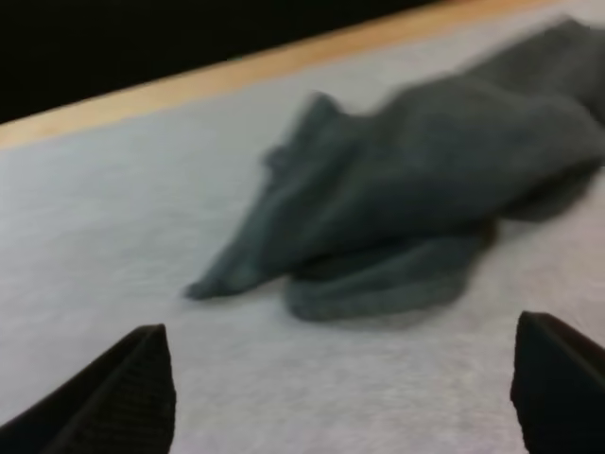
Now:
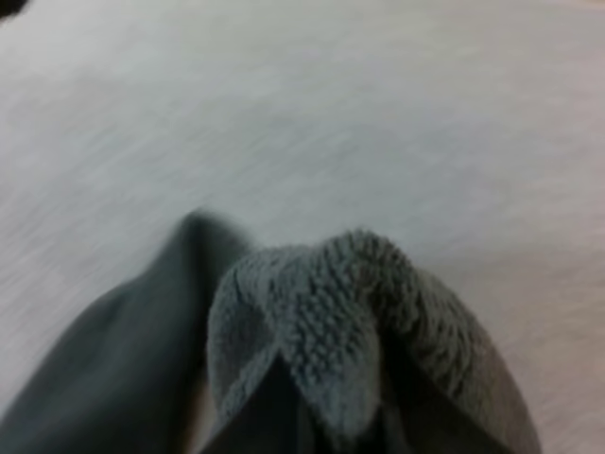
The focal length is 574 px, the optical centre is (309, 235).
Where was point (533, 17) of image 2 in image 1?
[260, 86]
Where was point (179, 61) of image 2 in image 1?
[31, 209]
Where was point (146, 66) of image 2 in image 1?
[8, 222]
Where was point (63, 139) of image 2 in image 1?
out of view
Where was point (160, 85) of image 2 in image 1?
[20, 231]
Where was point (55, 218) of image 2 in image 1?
out of view
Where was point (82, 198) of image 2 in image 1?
out of view
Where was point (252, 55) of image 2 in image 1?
[82, 183]
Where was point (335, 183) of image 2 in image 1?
[154, 251]
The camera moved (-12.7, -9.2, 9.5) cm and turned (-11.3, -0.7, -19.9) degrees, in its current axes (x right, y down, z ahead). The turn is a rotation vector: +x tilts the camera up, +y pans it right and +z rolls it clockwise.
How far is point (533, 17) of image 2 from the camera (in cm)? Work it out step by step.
Same point in image 1: (260, 86)
Lens distortion: small
Corrected for the turn = (260, 86) rotated by (11.3, 0.7, 19.9) degrees = (342, -48)
Parallax in x = 342 - 533 = -191 px
Pixels from centre = 342 - 309 = 33 px
Depth = (focal length * move right - pixels from centre * move ahead) / parallax = (574 * (-12.7) - 33 * 9.5) / (-191) = (-7289.8 - 313.5) / (-191) = -7603.3 / (-191) = 39.8 cm
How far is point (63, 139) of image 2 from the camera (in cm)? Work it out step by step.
Same point in image 1: out of view, so can't triangulate
Depth: about 49.6 cm
